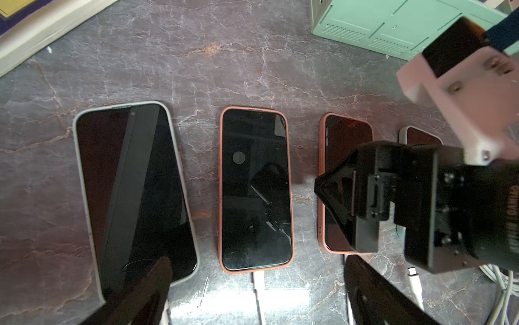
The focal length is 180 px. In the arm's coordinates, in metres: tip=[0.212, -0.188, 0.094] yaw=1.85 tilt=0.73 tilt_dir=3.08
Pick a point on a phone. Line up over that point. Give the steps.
Phone: at (255, 220)
Spot straight below the gripper: (233, 237)
Error right in the picture: about 0.021 m
Error up in the picture: about 0.014 m
Picture right, in the arm's axes = (cos(yaw), sin(yaw)) = (cos(1.85), sin(1.85)) = (-0.276, 0.961)
Picture up, in the arm's axes = (-sin(yaw), cos(yaw)) = (-0.961, -0.276)
Move = error right * picture right + error up * picture up = 0.021 * (-0.276, 0.961) + 0.014 * (-0.961, -0.276) = (-0.019, 0.016) m
New position = tip + move = (0.212, -0.188) + (-0.019, 0.016) = (0.193, -0.172) m
Length of the move = sqrt((-0.019)^2 + 0.016^2) = 0.025 m
Lined up before moving (within 0.02 m)? 0.025 >= 0.02, so no
